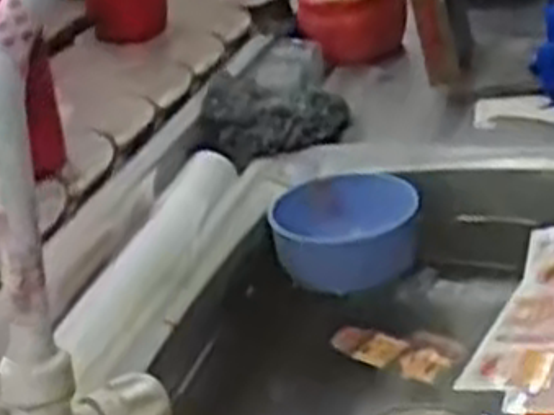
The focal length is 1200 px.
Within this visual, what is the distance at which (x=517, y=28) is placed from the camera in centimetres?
112.8

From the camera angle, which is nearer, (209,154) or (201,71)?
(209,154)

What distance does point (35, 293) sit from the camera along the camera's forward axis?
1.913ft

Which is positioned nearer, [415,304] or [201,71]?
[415,304]

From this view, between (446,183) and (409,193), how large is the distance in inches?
2.87

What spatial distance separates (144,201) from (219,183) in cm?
8.3

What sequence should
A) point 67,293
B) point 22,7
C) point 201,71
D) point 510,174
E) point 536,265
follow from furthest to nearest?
point 201,71
point 510,174
point 67,293
point 536,265
point 22,7

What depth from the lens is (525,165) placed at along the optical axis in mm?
924

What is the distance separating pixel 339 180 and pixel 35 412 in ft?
1.343

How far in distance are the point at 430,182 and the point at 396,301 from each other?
12.2cm

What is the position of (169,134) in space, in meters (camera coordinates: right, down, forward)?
(-0.088, -0.059, 0.986)

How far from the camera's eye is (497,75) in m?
1.029

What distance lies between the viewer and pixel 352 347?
814 mm

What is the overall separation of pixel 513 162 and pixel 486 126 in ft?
0.262

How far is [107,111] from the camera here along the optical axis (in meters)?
1.052

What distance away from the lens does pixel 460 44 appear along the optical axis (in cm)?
103.7

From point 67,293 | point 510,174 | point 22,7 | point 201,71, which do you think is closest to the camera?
point 22,7

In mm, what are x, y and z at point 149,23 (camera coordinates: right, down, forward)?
(-132, -191, 1254)

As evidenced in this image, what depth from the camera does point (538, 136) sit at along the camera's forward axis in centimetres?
95.4

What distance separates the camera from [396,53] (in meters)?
1.187

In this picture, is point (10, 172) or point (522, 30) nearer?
point (10, 172)

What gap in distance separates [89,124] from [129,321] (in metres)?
0.278

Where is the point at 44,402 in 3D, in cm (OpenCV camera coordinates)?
(-11.2, 9.4, 59.1)
